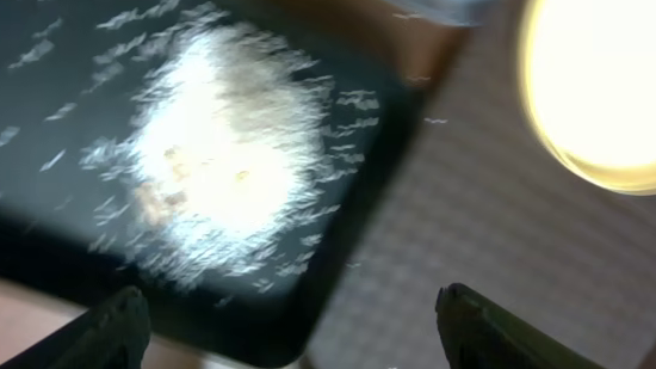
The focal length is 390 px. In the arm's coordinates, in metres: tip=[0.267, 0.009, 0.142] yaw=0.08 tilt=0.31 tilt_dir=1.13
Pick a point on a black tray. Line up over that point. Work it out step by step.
Black tray: at (23, 240)
Going straight down, the gripper lands at: (251, 179)
Offset right in the picture ≈ -0.134 m
Offset up in the picture ≈ -0.033 m
Picture right, in the arm's axes = (cos(yaw), sin(yaw)) = (cos(0.08), sin(0.08)) = (0.997, 0.080)
Picture up, in the arm's axes = (-sin(yaw), cos(yaw)) = (-0.080, 0.997)
Move = offset right × picture right + offset up × picture up = -0.134 × (0.997, 0.080) + (-0.033) × (-0.080, 0.997) = (-0.131, -0.044) m
Goal = tip + move = (0.267, 0.009) + (-0.131, -0.044) = (0.136, -0.035) m
Distance to move = √((-0.131)² + (-0.044)²) = 0.138 m
Lined up before the move (within 0.02 m)? 0.138 ≥ 0.02, so no
